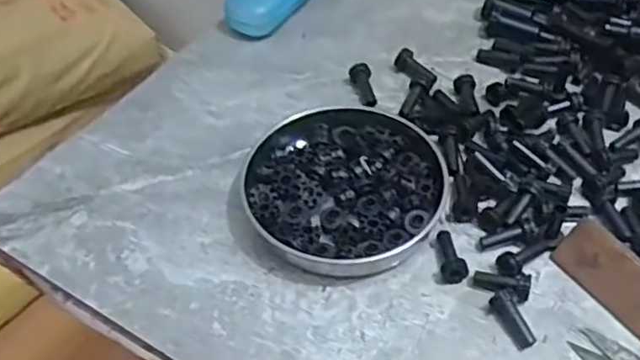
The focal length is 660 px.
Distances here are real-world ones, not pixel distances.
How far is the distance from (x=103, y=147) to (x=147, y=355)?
180 millimetres

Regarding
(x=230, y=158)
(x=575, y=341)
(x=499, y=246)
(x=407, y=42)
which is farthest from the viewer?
(x=407, y=42)

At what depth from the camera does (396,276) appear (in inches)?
17.35

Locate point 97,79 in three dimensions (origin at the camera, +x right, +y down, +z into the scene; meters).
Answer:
(-0.413, -0.186, 1.328)

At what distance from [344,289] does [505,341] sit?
0.110 m

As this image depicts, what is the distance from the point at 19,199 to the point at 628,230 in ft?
1.420

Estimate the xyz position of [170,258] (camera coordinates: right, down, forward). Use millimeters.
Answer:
(-100, 54, 461)

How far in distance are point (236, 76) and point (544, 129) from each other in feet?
0.856

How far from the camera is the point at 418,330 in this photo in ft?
1.349

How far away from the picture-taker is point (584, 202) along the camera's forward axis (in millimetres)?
471

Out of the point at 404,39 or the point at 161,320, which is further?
the point at 404,39

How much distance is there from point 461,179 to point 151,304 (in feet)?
0.758

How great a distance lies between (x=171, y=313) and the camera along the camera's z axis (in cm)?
43.3

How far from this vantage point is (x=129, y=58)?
1.375 metres

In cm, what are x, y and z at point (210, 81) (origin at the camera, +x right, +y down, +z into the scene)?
(-9.0, -8.2, 57.9)

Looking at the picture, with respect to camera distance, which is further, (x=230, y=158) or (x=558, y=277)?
(x=230, y=158)

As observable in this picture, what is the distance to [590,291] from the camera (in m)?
0.418

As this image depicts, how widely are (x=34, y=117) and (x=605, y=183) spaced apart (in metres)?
1.067

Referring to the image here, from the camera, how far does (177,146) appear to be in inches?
20.97

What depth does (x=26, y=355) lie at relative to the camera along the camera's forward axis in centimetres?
136.3

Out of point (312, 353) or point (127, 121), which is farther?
point (127, 121)

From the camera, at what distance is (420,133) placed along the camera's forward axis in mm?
501

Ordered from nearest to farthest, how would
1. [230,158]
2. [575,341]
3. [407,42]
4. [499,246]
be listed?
[575,341] < [499,246] < [230,158] < [407,42]
